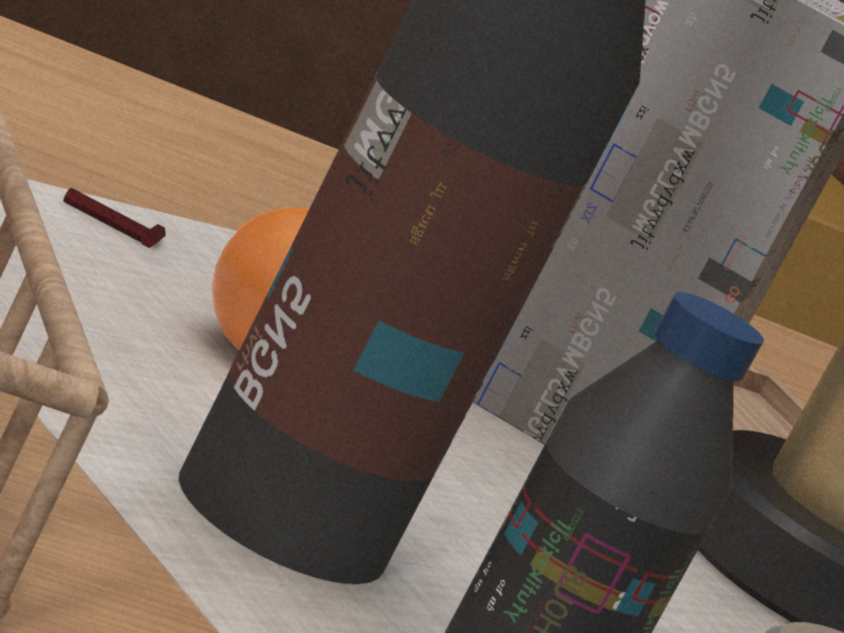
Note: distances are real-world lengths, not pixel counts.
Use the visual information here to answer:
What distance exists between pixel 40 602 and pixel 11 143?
179 millimetres

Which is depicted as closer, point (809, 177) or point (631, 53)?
point (631, 53)

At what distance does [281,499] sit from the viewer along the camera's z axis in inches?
35.61

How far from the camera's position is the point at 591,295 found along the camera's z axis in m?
1.142

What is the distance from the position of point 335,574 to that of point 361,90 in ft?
9.255

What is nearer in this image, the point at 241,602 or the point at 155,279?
the point at 241,602

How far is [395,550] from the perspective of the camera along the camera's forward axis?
3.091 feet

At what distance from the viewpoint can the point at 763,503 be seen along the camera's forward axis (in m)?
1.102

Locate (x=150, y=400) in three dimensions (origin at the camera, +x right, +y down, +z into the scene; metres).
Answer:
(-0.095, 0.030, 0.991)

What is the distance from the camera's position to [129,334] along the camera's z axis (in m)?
1.045

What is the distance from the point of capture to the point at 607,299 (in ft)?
3.741

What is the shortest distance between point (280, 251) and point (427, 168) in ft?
0.612

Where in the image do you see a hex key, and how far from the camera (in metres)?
(114, 218), 1.150 metres

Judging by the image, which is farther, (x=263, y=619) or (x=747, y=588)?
(x=747, y=588)

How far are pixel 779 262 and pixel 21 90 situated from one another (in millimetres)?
354

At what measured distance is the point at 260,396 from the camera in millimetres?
906

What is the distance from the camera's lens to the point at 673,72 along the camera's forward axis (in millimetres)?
1119

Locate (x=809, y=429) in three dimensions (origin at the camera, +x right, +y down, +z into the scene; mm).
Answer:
(154, 45, 1127)
